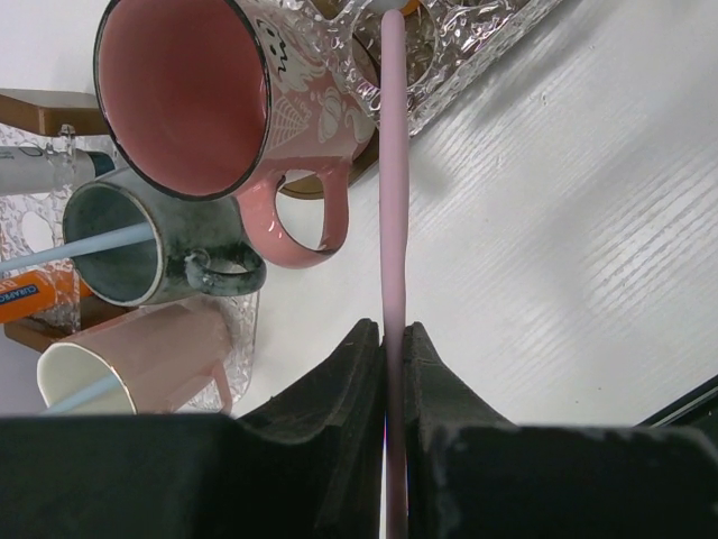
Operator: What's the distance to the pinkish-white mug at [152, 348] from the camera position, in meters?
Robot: Approx. 0.34 m.
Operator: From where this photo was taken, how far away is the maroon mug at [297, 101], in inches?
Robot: Approx. 8 in.
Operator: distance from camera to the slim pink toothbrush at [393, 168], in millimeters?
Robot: Approx. 148 mm.
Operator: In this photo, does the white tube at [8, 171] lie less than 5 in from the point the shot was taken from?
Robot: No.
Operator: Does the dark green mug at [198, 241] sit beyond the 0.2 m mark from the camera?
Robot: Yes.
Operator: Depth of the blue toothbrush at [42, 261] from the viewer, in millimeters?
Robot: Approx. 322 mm.
